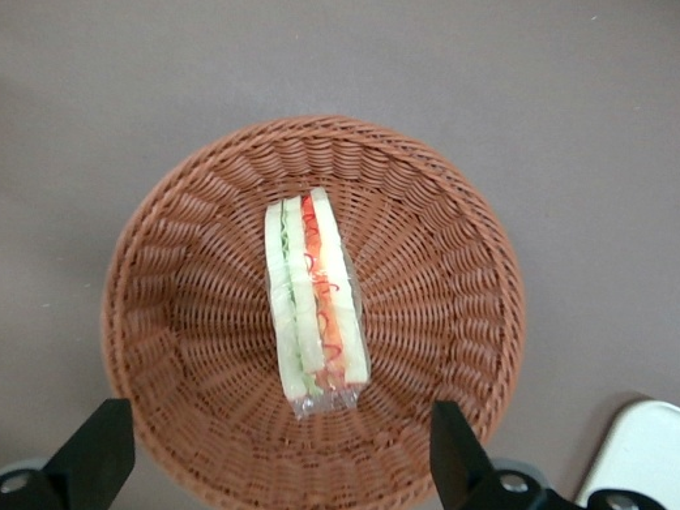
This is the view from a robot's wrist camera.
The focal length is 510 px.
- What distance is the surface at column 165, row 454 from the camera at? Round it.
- About 35cm.
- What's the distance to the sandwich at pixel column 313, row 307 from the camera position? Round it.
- About 29cm.
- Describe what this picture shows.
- A wrapped white-bread sandwich with red and green filling lies in a round reddish-brown woven basket, with two black gripper fingers at the bottom and part of a white object at the lower right.
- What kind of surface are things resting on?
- A plain grey surface
